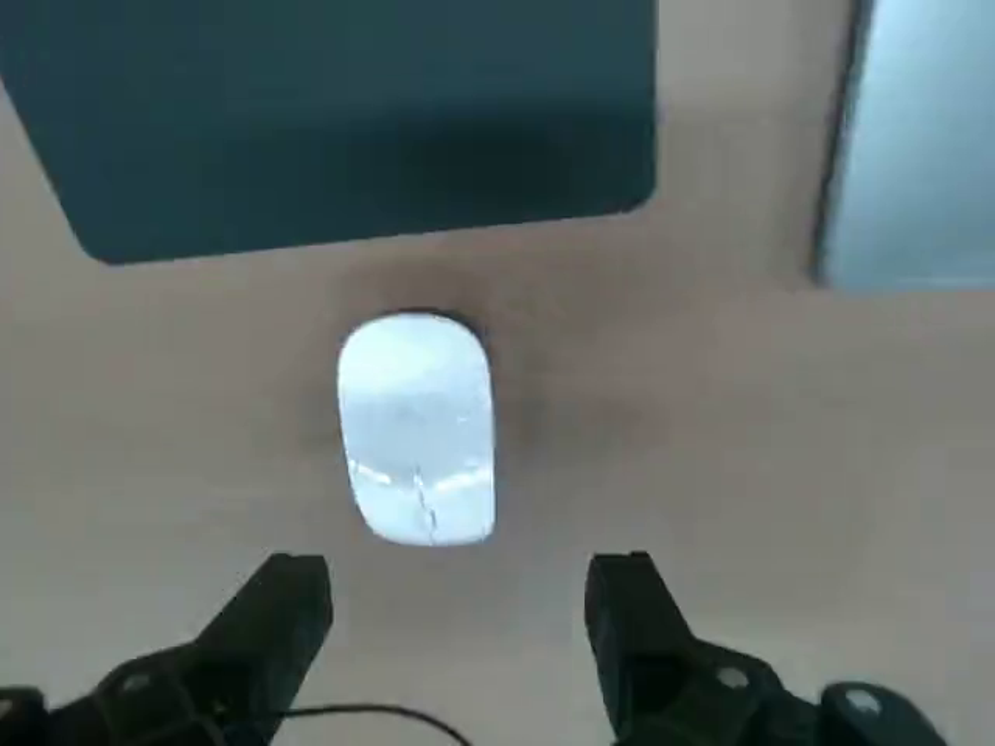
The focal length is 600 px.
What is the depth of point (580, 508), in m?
0.263
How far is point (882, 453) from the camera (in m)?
0.242
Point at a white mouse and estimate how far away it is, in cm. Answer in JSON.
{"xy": [418, 429], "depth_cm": 22.1}
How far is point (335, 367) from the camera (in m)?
0.234
